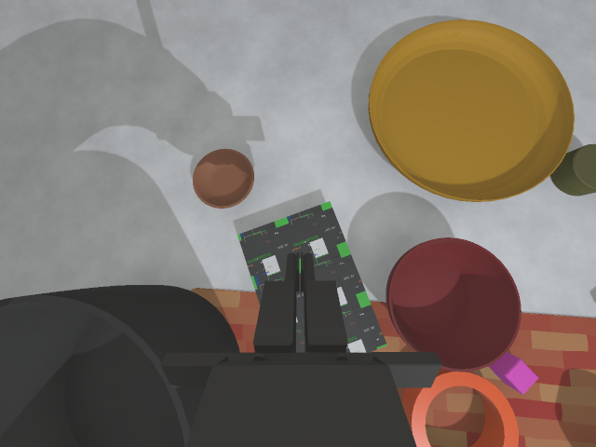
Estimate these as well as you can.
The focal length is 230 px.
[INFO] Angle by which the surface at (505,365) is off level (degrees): 89
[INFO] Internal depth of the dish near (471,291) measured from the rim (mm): 42
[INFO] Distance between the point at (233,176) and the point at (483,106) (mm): 337
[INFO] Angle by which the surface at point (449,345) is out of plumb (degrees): 30
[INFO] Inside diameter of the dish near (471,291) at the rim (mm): 119
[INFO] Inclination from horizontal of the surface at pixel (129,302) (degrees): 89
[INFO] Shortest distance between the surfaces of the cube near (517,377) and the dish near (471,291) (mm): 38
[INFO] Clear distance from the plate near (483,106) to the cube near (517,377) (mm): 165
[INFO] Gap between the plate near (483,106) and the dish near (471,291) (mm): 53
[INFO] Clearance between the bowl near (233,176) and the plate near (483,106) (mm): 153
